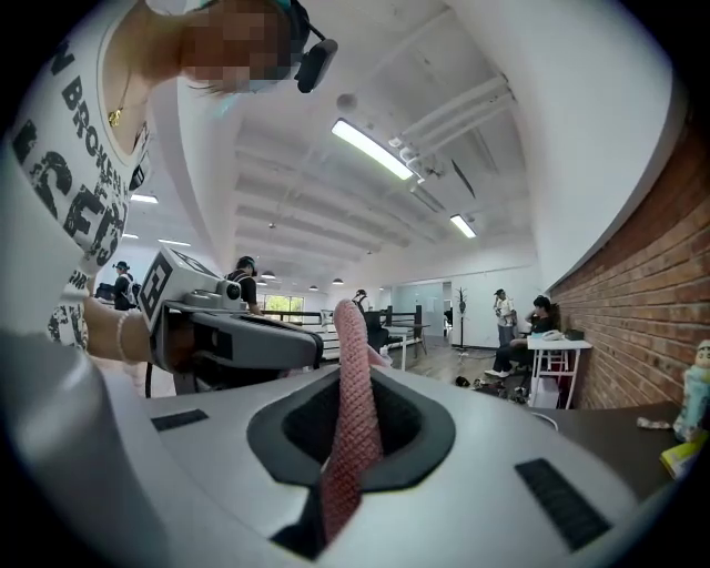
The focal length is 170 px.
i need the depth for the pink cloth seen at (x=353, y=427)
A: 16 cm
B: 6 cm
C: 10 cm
B

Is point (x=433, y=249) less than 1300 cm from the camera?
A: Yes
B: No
A

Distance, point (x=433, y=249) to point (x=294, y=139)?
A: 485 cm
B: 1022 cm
A

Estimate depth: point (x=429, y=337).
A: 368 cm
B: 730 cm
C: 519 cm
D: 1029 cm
C

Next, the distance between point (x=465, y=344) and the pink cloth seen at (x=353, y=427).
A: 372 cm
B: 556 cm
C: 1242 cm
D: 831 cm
B

